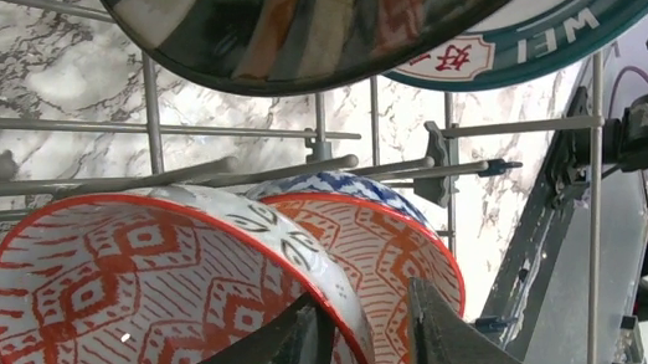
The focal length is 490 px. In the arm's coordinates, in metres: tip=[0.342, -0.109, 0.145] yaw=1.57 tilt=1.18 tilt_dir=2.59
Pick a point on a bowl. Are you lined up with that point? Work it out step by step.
Bowl: at (366, 225)
Going straight down, the gripper lands at: (163, 274)
Offset right in the picture ≈ 0.024 m
Offset up in the picture ≈ 0.020 m
Picture right, in the arm's axes = (cos(yaw), sin(yaw)) = (cos(1.57), sin(1.57)) = (0.001, 1.000)
Picture up, in the arm's axes = (-sin(yaw), cos(yaw)) = (-1.000, 0.001)
Move = offset right × picture right + offset up × picture up = 0.024 × (0.001, 1.000) + 0.020 × (-1.000, 0.001) = (-0.020, 0.024) m
New position = tip + move = (0.342, -0.109) + (-0.020, 0.024) = (0.322, -0.085) m
Distance to move = √((-0.020)² + 0.024²) = 0.031 m
Lined up (within 0.02 m)? 0.031 ≥ 0.02, so no
